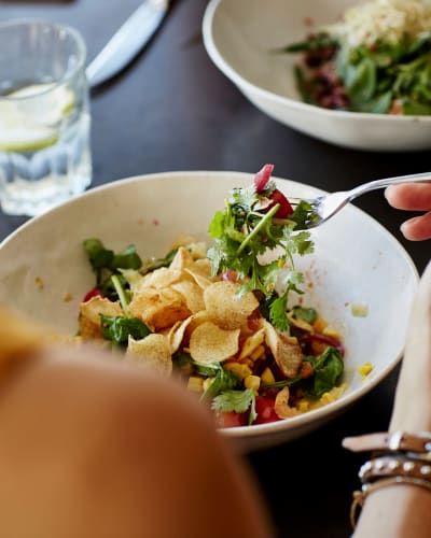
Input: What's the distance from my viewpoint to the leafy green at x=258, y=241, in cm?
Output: 67.9 cm, roughly.
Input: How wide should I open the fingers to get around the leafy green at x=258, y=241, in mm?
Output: Maybe 54 mm.
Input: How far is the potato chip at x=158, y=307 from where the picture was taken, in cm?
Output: Estimated at 70.6 cm.
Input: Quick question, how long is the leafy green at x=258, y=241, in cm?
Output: Estimated 7.8 cm.
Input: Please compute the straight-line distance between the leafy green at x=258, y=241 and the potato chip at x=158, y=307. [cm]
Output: roughly 7.0 cm
